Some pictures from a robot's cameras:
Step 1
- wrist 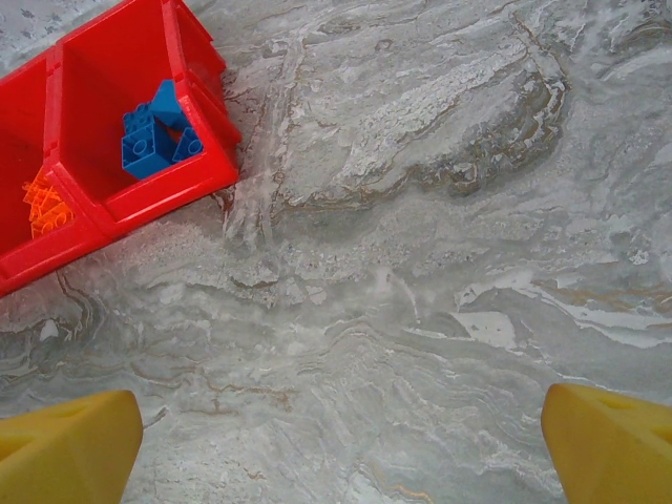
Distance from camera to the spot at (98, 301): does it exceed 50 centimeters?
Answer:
No
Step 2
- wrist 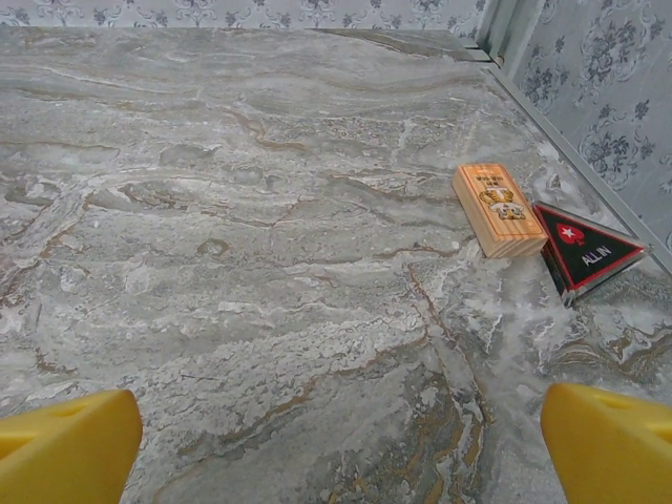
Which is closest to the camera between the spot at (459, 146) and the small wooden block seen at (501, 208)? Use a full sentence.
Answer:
In the comparison between the spot at (459, 146) and the small wooden block seen at (501, 208), the closer to the camera is the small wooden block seen at (501, 208).
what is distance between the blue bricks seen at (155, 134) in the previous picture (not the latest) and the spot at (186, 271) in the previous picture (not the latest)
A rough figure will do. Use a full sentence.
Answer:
Measured in 3D, the distance from the blue bricks seen at (155, 134) in the previous picture (not the latest) to the spot at (186, 271) in the previous picture (not the latest) is 12 centimeters.
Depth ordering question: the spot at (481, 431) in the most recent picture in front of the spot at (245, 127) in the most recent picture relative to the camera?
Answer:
Yes
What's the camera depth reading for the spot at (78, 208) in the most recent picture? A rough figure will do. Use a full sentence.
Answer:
From the lens, the spot at (78, 208) in the most recent picture is about 21 centimeters away.
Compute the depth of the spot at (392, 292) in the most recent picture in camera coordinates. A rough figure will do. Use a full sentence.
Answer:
From where the picture was taken, the spot at (392, 292) in the most recent picture is about 19 centimeters away.
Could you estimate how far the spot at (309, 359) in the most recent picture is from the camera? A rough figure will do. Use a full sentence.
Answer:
The picture puts the spot at (309, 359) in the most recent picture at a depth of 17 centimeters.
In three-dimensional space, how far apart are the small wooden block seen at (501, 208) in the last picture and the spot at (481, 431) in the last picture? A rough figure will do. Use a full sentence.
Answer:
The small wooden block seen at (501, 208) in the last picture and the spot at (481, 431) in the last picture are 12 centimeters apart.
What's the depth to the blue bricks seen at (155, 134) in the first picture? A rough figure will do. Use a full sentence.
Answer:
Relative to the camera, the blue bricks seen at (155, 134) in the first picture sits at a depth of 34 centimeters.
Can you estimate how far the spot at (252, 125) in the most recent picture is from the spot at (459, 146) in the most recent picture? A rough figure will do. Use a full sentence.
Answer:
Measured in 3D, the distance from the spot at (459, 146) in the most recent picture to the spot at (252, 125) in the most recent picture is 14 centimeters.
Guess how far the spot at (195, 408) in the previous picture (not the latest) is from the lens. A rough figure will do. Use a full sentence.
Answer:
The distance between the lens and the spot at (195, 408) in the previous picture (not the latest) is 28 centimeters.
